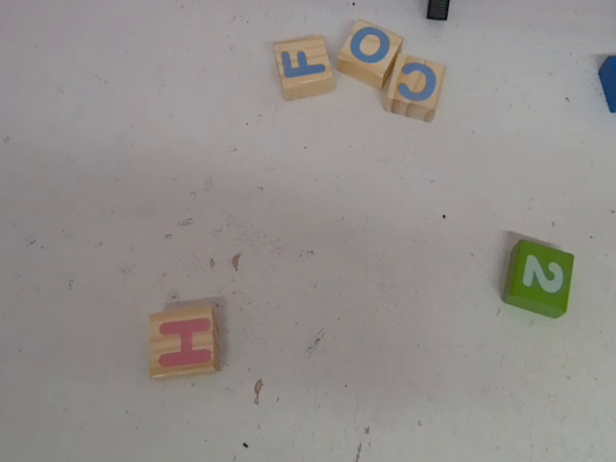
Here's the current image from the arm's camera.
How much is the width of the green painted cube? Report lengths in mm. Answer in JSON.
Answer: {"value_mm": 31}
